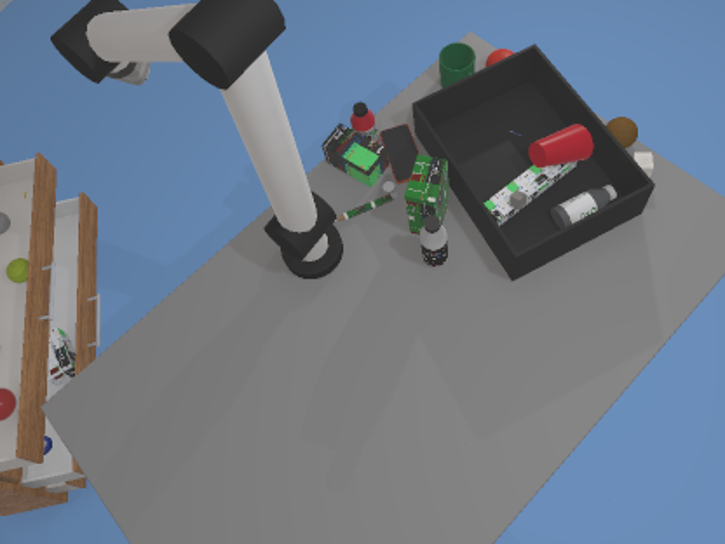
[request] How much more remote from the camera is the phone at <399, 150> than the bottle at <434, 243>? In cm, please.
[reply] 21 cm
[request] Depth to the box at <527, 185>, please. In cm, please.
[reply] 144 cm
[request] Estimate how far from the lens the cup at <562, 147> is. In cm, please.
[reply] 138 cm
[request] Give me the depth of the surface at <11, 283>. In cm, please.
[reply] 200 cm
